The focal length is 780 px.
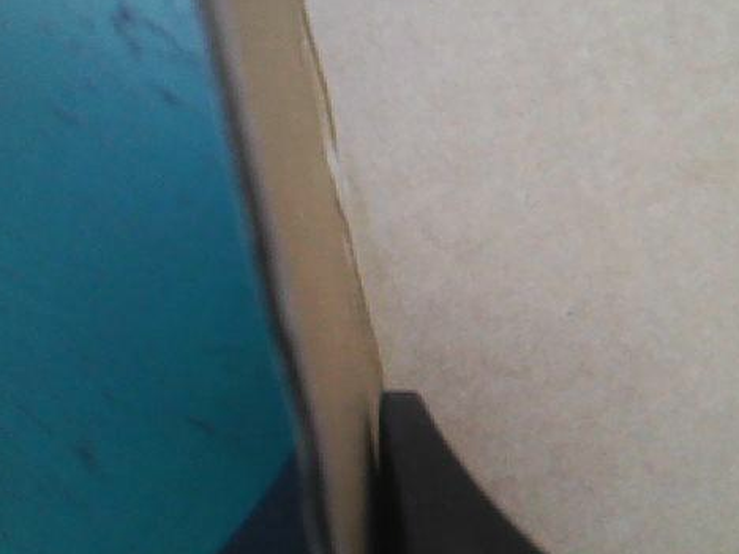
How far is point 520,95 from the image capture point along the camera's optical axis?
7.48 inches

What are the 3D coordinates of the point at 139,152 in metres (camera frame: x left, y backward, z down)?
(0.057, -0.194, -0.031)

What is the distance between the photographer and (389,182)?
19.7 cm

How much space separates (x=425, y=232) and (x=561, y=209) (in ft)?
0.113

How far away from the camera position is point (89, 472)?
220 mm

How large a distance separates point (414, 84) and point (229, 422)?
102 mm

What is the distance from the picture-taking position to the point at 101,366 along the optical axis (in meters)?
0.211

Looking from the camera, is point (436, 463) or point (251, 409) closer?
point (436, 463)

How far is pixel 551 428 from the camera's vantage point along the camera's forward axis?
21.3 cm

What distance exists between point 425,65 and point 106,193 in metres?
0.086

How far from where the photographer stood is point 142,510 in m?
0.222

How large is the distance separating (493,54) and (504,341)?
7.4 cm

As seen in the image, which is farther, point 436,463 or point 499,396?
point 499,396

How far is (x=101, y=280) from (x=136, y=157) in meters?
0.034

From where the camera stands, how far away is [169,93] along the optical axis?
19.0 centimetres

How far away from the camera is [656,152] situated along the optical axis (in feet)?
0.630

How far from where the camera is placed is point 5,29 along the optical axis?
0.616ft

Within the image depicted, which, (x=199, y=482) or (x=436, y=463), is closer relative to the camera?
(x=436, y=463)

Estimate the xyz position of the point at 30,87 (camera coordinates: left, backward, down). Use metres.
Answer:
(0.083, -0.191, -0.047)

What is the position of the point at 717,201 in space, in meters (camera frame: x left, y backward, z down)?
(-0.086, -0.194, -0.019)

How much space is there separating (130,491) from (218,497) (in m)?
0.025
